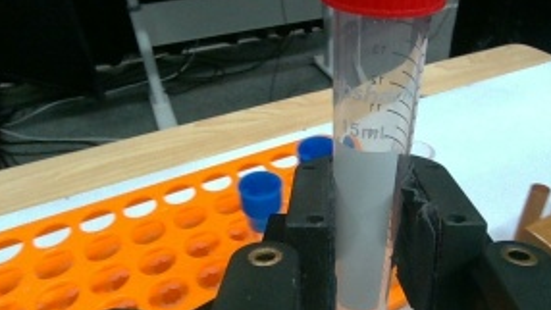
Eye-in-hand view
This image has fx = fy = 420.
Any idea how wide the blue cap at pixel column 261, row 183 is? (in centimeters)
Around 1.4 centimetres.

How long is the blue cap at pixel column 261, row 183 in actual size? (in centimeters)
Around 2.3 centimetres.

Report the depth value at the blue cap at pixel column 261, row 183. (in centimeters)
Around 15.4 centimetres.

